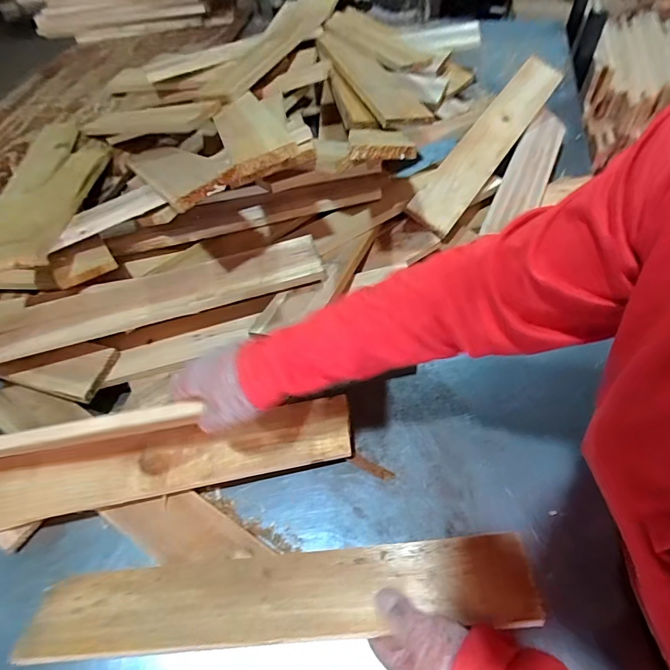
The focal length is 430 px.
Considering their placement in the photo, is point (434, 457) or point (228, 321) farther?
point (228, 321)

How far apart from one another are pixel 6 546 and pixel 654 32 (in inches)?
75.41

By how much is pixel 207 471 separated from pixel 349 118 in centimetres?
59.5

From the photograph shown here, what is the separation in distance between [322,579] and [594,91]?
50.59 inches

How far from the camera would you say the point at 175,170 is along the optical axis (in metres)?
0.665

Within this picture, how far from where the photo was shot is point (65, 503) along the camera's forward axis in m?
0.493

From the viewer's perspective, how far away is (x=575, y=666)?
397mm

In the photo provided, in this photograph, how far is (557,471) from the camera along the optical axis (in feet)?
1.621

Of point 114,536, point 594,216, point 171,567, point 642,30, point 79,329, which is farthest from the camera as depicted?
point 642,30

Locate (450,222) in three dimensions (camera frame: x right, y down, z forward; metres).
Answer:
(0.190, -0.181, 0.686)

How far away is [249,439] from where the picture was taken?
527 millimetres

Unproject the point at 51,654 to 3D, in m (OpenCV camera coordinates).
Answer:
(-0.269, 0.306, 0.414)

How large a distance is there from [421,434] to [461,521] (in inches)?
4.55

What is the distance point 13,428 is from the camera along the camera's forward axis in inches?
22.99

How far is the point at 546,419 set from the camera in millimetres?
532

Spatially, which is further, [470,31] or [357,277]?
[470,31]

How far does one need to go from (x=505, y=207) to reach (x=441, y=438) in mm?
400

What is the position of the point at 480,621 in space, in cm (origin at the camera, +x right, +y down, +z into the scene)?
(12.6, 24.7, 35.2)

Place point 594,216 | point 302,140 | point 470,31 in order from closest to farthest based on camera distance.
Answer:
point 594,216, point 302,140, point 470,31

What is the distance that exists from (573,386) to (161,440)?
0.534 meters

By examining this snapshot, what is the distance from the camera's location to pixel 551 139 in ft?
2.664

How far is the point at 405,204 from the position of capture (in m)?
0.688

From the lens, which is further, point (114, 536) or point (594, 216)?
point (114, 536)
